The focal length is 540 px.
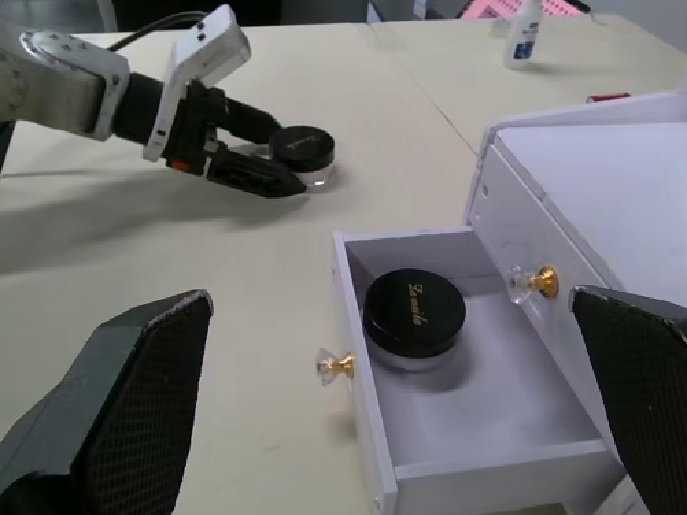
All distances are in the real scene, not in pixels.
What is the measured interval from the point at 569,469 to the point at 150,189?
332 millimetres

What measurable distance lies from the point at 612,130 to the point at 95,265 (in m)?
0.313

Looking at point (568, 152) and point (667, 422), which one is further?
point (568, 152)

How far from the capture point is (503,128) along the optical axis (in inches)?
10.33

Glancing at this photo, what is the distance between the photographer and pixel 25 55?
12.79 inches

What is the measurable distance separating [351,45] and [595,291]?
611 millimetres

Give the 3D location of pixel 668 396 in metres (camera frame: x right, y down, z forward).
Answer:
(0.045, 0.019, 0.074)

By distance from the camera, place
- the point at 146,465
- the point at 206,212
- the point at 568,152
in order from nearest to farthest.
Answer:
1. the point at 146,465
2. the point at 568,152
3. the point at 206,212

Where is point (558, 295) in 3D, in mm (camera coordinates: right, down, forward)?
(89, 15, 223)

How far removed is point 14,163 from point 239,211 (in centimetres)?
18.8

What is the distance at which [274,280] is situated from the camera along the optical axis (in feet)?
1.141

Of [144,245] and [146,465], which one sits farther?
[144,245]

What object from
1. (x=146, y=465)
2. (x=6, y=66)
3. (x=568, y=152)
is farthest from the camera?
(x=6, y=66)

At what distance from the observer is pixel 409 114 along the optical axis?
1.739ft

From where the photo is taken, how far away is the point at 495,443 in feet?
0.869

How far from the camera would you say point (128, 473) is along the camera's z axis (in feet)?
0.208

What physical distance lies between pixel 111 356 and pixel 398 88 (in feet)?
1.792

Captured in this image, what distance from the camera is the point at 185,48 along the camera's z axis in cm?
35.4

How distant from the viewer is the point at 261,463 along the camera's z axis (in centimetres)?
25.9

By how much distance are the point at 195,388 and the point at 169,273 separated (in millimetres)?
272

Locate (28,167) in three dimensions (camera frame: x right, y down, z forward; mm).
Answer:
(-244, -70, 417)

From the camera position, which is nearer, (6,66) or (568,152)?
(568,152)

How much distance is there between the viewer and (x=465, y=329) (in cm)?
30.9
